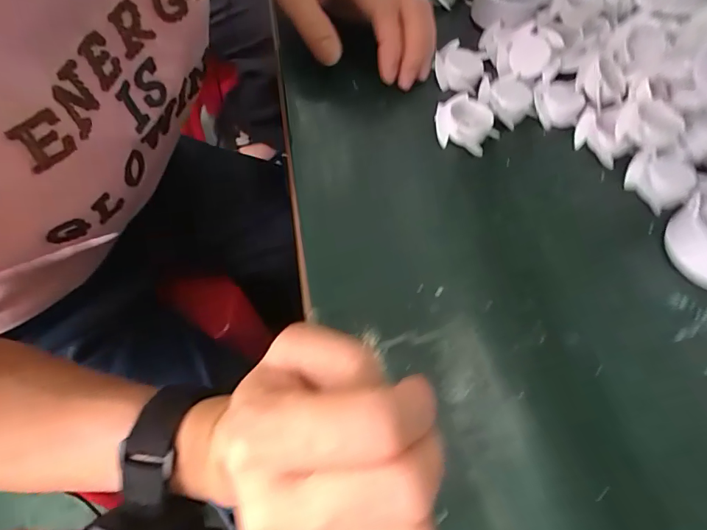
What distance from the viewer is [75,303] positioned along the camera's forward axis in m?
0.375

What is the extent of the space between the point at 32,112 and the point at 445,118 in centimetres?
21.1

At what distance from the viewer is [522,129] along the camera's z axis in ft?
0.909

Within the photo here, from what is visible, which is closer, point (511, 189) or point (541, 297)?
point (541, 297)

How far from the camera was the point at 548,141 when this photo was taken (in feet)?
0.912

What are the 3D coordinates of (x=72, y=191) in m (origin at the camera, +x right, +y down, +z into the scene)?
(-0.143, -0.038, 0.214)

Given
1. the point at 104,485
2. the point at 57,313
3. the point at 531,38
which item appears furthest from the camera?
the point at 57,313

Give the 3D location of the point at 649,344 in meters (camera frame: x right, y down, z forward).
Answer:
(0.146, 0.039, 0.208)

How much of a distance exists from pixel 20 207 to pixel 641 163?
33.2cm

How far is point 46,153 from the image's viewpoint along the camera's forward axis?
188 millimetres

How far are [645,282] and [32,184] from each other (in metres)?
0.308

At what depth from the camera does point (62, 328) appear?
1.173ft

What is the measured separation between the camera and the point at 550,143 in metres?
0.278

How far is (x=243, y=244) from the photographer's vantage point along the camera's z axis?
539 millimetres

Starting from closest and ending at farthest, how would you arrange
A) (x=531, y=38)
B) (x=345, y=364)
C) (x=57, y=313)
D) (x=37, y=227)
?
1. (x=345, y=364)
2. (x=37, y=227)
3. (x=531, y=38)
4. (x=57, y=313)

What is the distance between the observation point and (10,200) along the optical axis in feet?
0.618

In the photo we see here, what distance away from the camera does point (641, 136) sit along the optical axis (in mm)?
243

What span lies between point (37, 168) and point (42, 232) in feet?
0.146

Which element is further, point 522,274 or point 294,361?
point 522,274

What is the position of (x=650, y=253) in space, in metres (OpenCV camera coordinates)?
(0.164, -0.006, 0.233)

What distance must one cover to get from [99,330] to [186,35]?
26.3 centimetres

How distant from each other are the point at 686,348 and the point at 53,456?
0.989 ft

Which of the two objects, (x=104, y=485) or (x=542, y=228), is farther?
(x=542, y=228)
